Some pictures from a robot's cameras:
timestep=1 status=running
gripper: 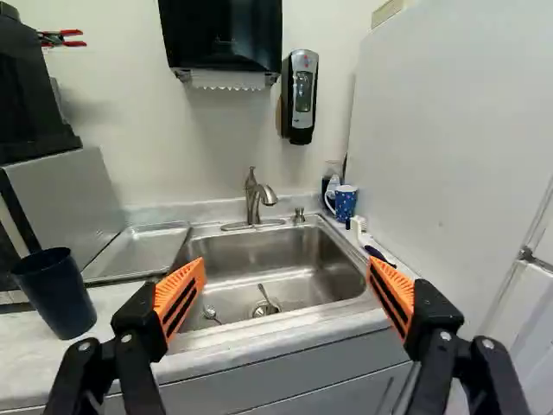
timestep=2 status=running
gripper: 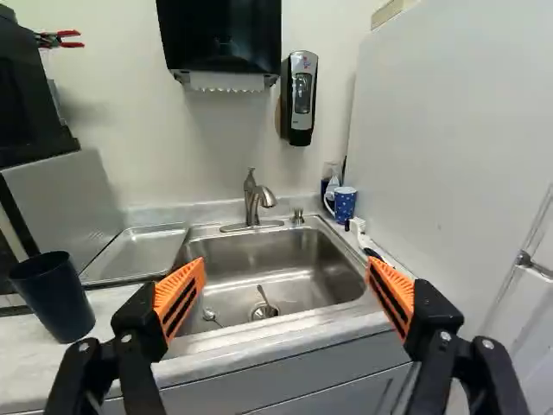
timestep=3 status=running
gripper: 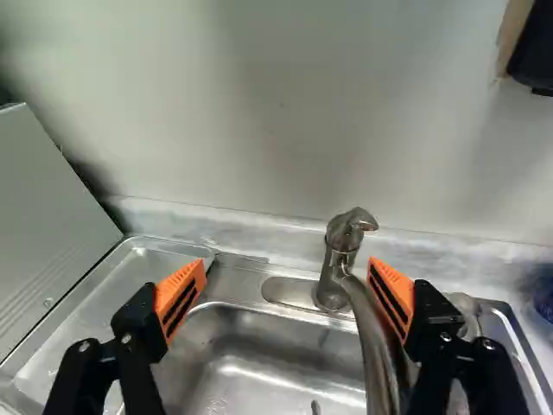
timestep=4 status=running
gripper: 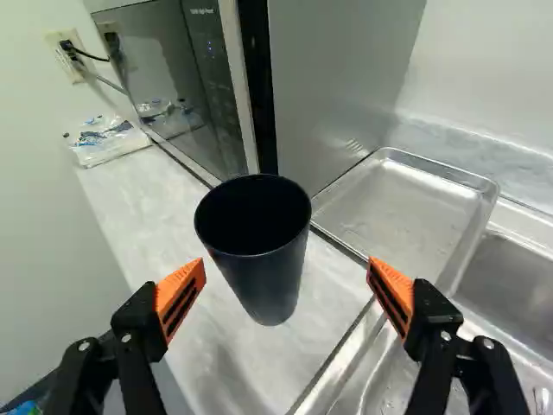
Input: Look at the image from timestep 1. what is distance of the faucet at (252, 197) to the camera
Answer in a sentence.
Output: Along the camera's viewing axis, the faucet at (252, 197) is 759mm out.
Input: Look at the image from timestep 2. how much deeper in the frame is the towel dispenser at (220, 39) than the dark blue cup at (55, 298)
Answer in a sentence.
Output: Relative to the camera, the towel dispenser at (220, 39) is deeper than the dark blue cup at (55, 298) by 144mm.
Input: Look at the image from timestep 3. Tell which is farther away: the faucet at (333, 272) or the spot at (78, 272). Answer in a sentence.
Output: Of the faucet at (333, 272) and the spot at (78, 272), the one farther from the camera is the spot at (78, 272).
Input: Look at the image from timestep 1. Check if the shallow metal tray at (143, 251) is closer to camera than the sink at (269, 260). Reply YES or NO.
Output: YES
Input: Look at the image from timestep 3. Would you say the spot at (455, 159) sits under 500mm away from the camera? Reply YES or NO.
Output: YES
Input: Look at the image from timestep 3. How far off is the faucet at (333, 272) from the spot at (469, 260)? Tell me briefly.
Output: Straight-line distance, the spot at (469, 260) to the faucet at (333, 272): 262mm.
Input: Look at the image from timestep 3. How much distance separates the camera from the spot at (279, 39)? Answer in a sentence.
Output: The distance between the lens and the spot at (279, 39) is 236mm.
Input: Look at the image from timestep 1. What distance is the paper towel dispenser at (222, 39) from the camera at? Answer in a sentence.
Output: The paper towel dispenser at (222, 39) lies at roughly 505mm from the camera.
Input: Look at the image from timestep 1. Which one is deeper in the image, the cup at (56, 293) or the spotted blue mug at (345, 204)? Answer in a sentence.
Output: Comparing the cup at (56, 293) and the spotted blue mug at (345, 204), the more distant object is the spotted blue mug.
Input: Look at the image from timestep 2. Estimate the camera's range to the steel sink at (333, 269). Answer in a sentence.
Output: Seen from the camera, the steel sink at (333, 269) lies at a depth of 746mm.
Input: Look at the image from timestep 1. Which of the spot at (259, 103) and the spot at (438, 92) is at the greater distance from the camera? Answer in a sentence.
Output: For the spot at (259, 103) versus the spot at (438, 92), the deeper object is the spot at (259, 103).
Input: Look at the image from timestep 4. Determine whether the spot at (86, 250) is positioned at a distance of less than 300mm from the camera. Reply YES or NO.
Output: NO
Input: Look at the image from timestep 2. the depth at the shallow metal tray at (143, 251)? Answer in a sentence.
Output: From where the picture was taken, the shallow metal tray at (143, 251) is about 694mm away.
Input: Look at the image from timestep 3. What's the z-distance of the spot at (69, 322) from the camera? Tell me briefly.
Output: Measured from the camera, the spot at (69, 322) is 366mm away.
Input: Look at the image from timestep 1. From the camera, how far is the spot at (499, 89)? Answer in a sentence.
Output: Along the camera's viewing axis, the spot at (499, 89) is 348mm out.
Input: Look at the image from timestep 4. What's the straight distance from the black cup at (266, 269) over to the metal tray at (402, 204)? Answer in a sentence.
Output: The direct distance between the black cup at (266, 269) and the metal tray at (402, 204) works out to 351mm.
